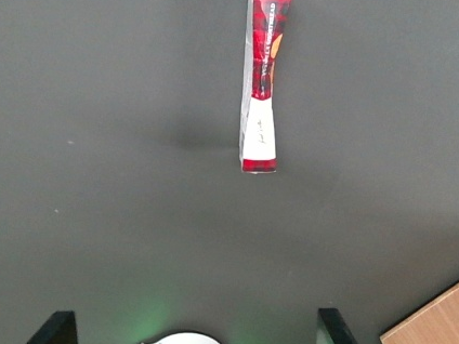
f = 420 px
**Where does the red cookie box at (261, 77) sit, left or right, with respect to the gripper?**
For the red cookie box at (261, 77), it's right.

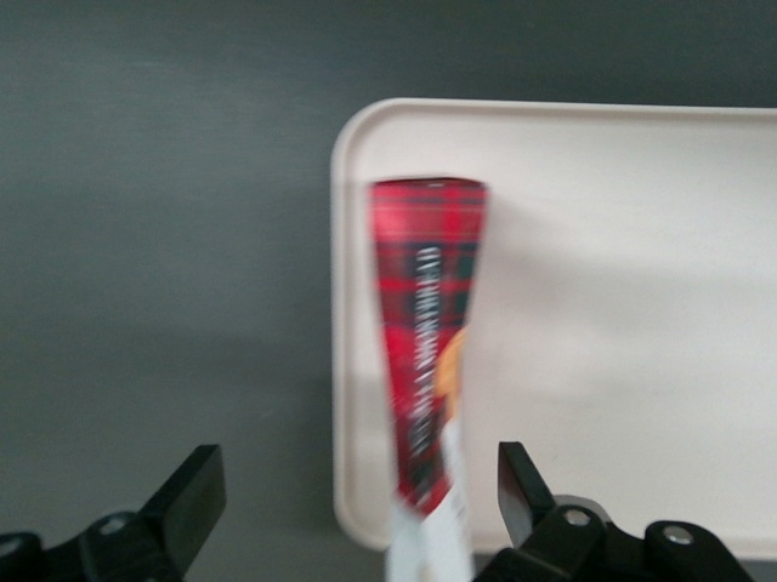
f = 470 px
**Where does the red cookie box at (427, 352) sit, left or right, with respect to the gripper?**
For the red cookie box at (427, 352), it's right.

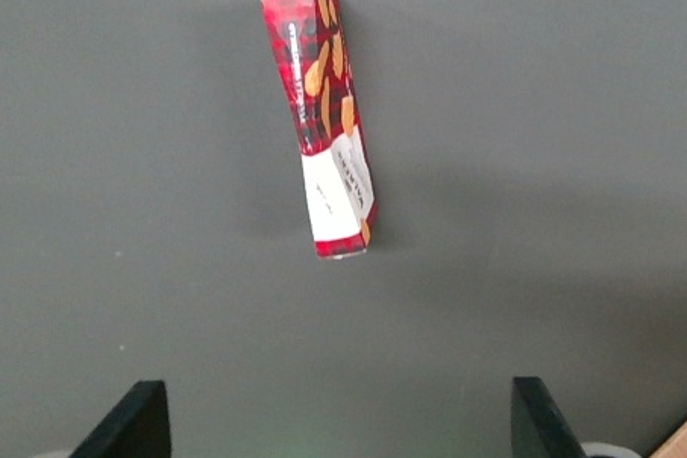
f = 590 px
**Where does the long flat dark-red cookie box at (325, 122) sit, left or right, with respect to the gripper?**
For the long flat dark-red cookie box at (325, 122), it's left.

